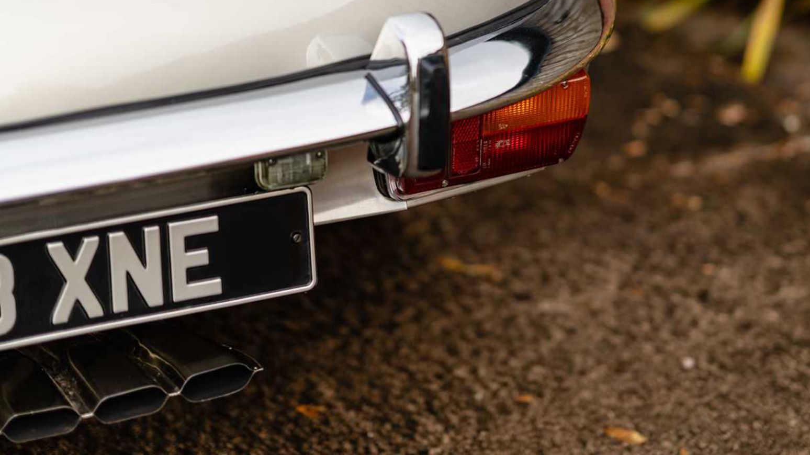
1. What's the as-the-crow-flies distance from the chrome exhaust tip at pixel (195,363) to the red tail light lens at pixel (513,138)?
About 0.39 m
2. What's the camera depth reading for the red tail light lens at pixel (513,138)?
About 1.51 m
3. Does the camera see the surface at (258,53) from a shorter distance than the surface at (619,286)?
Yes
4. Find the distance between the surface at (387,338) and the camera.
About 1.88 m
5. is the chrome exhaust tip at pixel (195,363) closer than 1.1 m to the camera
No
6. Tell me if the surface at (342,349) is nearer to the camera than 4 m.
Yes
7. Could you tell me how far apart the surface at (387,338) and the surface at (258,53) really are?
About 0.57 m
